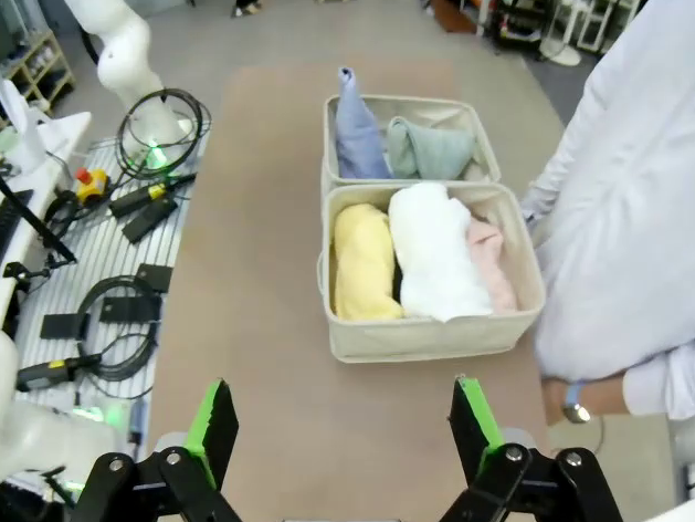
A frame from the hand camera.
- 3D dist the pink roll seen at column 493, row 265 to the surface at column 344, row 347: 10 in
- the pink roll seen at column 493, row 265 depth estimate: 22 in
- the surface at column 562, row 303 observed depth: 21 in
- distance from camera to the surface at column 360, row 19: 115 in
- the surface at column 618, row 346 or the surface at column 147, row 73 in front: the surface at column 618, row 346
- farther target (the surface at column 344, row 347, the surface at column 317, row 87): the surface at column 317, row 87
- lens-to-surface at column 58, row 309 distance: 31 in
